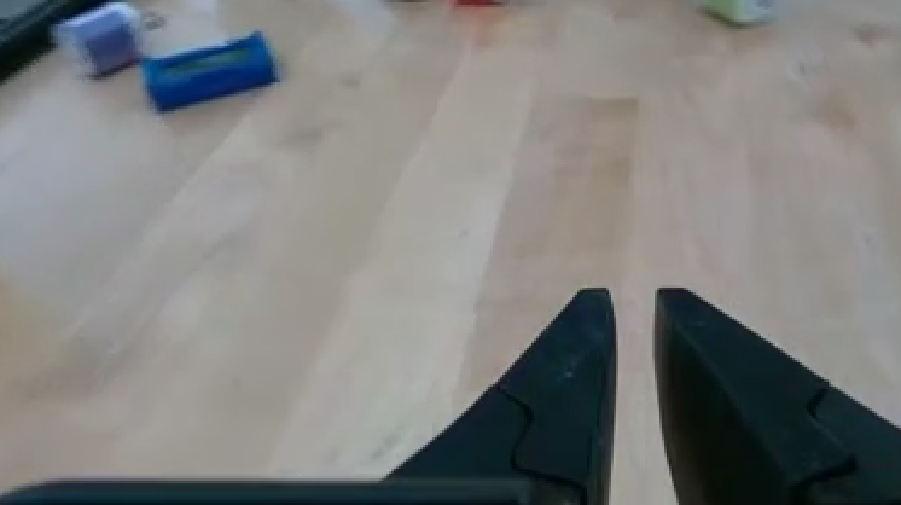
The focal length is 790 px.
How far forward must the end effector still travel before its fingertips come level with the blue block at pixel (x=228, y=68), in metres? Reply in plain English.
Only counting the approach direction, the blue block at pixel (x=228, y=68) is forward of the fingertip plane by 0.286 m.
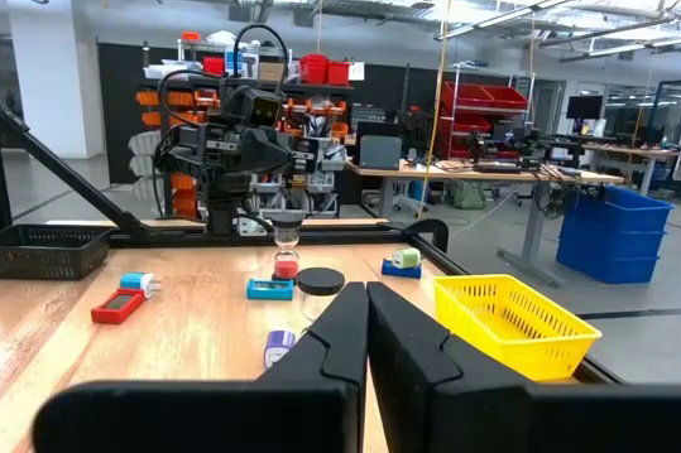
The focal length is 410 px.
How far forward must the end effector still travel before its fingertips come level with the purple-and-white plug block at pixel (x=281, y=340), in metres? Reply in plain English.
Only counting the approach direction, the purple-and-white plug block at pixel (x=281, y=340) is forward of the fingertip plane by 0.246 m.
